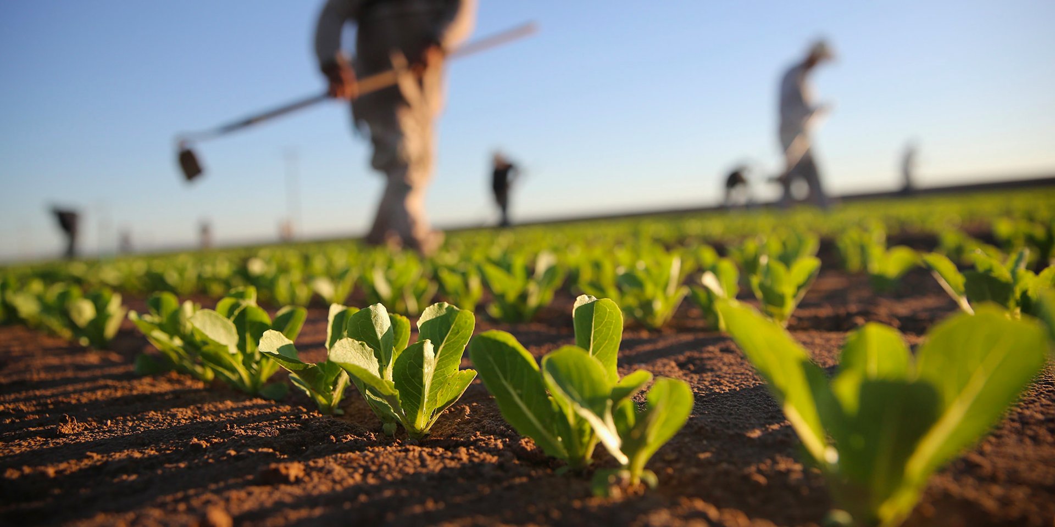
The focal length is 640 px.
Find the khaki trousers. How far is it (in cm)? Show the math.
Location: (401, 136)
Edges: (395, 31), (405, 246)
Size in pixels = √((405 − 395)² + (246 − 31)²) = 215 px
Real size ≈ 105.2 cm
Depth = focal length × real size ÷ size in pixels = 640 × 105.2 ÷ 215 = 313.2 cm
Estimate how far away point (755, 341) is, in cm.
56.9
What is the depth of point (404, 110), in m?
3.08
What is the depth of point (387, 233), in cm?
314.8
